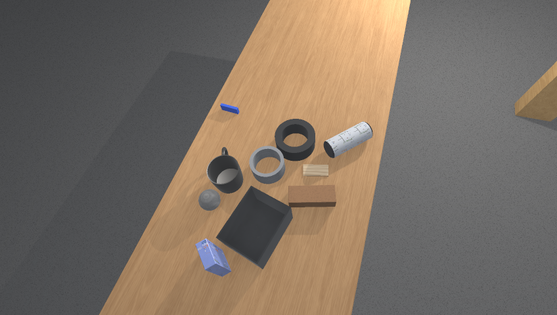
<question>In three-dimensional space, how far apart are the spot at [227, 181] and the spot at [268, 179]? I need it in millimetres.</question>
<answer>123 mm</answer>
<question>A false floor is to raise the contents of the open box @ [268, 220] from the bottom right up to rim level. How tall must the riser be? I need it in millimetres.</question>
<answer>81 mm</answer>
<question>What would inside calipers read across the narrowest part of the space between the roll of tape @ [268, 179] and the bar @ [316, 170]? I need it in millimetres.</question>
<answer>51 mm</answer>
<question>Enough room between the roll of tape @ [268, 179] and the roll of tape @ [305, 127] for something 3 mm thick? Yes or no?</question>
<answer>yes</answer>
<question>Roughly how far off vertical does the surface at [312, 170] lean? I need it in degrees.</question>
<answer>90°</answer>
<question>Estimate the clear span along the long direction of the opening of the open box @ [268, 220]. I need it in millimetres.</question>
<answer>138 mm</answer>
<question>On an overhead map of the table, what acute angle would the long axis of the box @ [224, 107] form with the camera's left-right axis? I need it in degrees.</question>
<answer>22°</answer>
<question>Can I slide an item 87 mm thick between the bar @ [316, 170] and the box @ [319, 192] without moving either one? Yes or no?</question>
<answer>no</answer>
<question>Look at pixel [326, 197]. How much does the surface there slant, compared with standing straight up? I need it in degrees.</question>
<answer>90°</answer>
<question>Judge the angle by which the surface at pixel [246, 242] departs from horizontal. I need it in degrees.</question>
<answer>0°</answer>
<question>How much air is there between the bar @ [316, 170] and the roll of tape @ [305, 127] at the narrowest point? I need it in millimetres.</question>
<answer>16 mm</answer>
